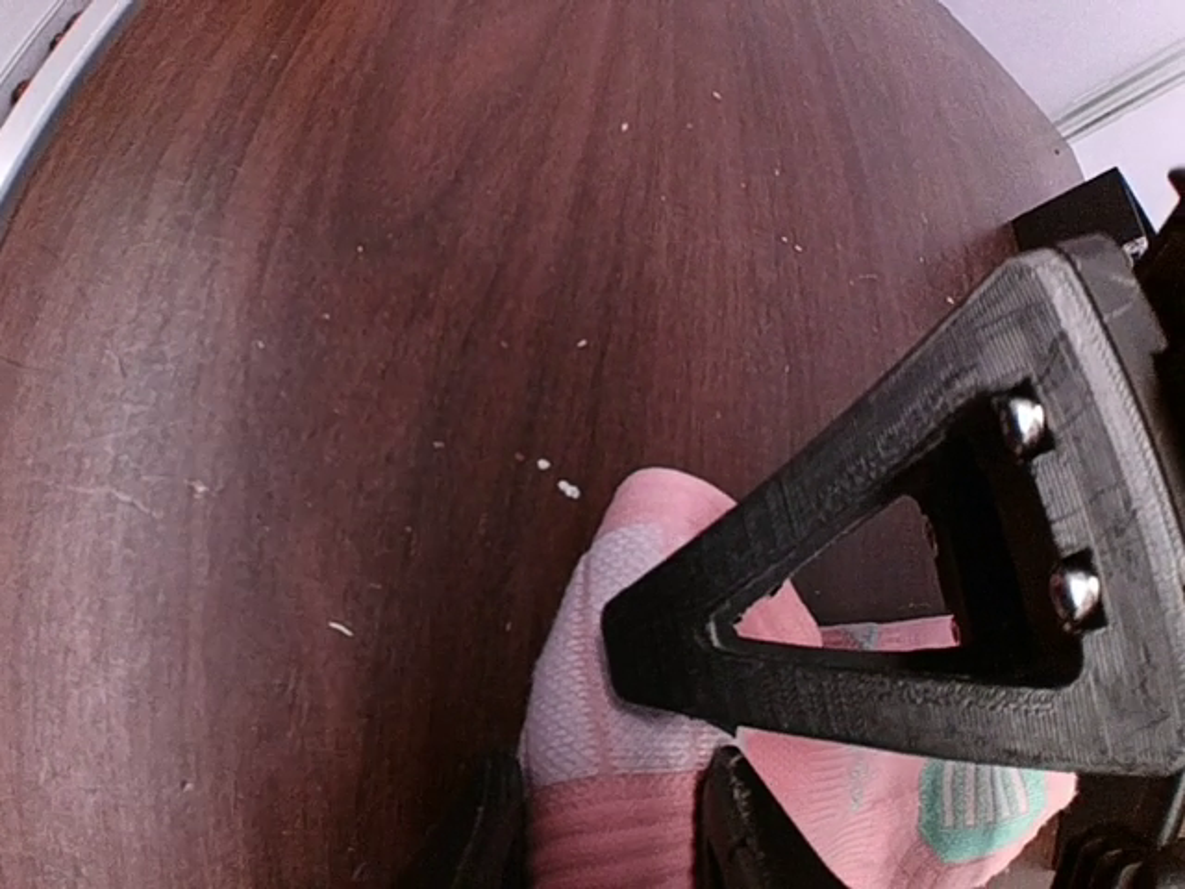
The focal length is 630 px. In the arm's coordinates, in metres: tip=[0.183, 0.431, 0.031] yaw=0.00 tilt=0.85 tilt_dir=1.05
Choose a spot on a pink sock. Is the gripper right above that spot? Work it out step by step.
Pink sock: at (891, 819)
Going straight down, the gripper lands at: (612, 776)
Gap right in the image ≈ 0.087 m
Gap up in the image ≈ -0.032 m
Image right, in the arm's axes = (cos(yaw), sin(yaw)) = (cos(0.00), sin(0.00)) = (1.000, 0.000)
Image up, in the arm's axes = (-sin(yaw), cos(yaw)) = (0.000, 1.000)
Move = gap right × image right + gap up × image up = 0.087 × (1.000, 0.000) + (-0.032) × (0.000, 1.000) = (0.087, -0.032) m
Goal = tip + move = (0.183, 0.431) + (0.087, -0.032) = (0.270, 0.399) m
Length of the move = √(0.087² + (-0.032)²) = 0.093 m
Lined up (within 0.02 m)? 0.093 ≥ 0.02, so no
